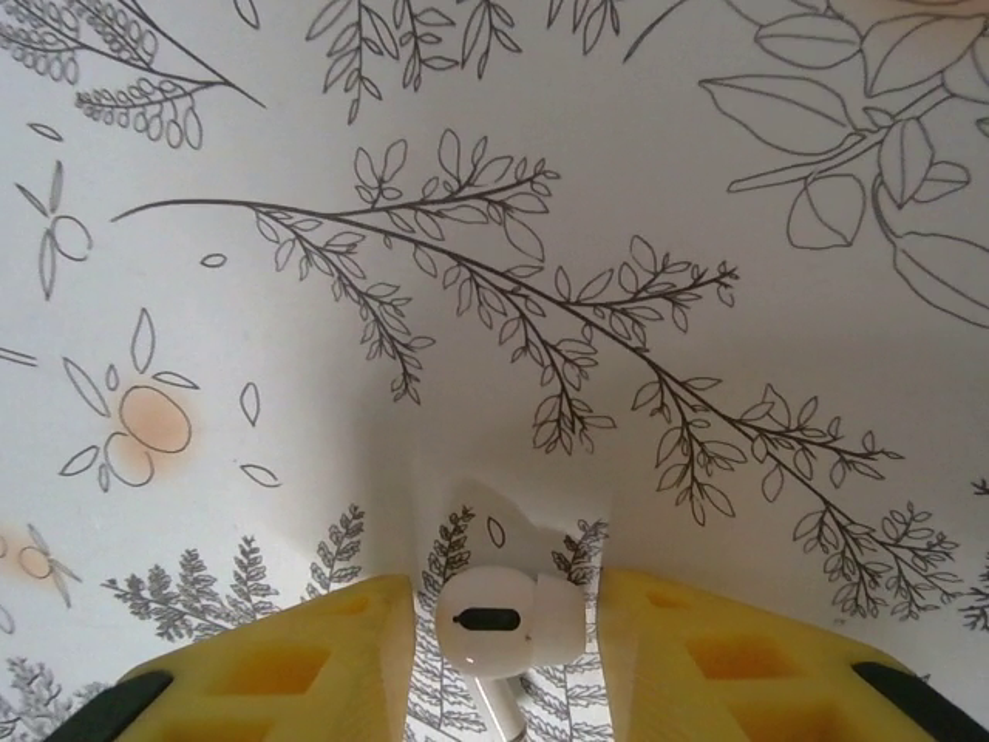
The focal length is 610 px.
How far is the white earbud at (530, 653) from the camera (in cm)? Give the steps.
True span: about 2.1 cm
Endpoints: (442, 653), (581, 653)
Span in the image = 581 - 442 = 139 px
Distance from the camera = focal length * true span / span in the image = 610 * 2.1 / 139 = 9.2 cm
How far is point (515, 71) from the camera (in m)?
0.074
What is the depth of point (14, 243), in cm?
9.3
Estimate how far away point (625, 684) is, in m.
0.078
